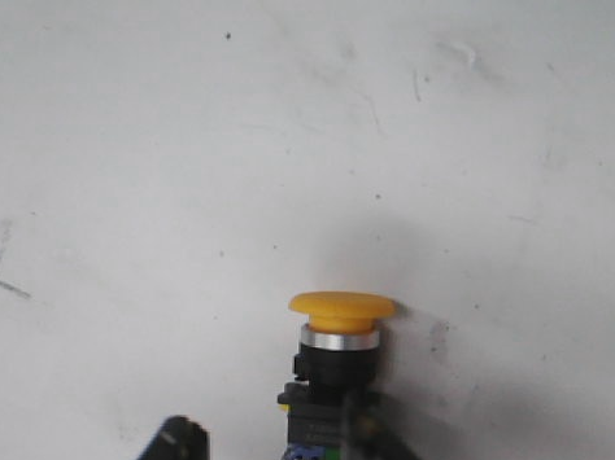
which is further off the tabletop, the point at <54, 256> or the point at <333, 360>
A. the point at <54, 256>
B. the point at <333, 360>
B
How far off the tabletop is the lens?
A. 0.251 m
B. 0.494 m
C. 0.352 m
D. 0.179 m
A
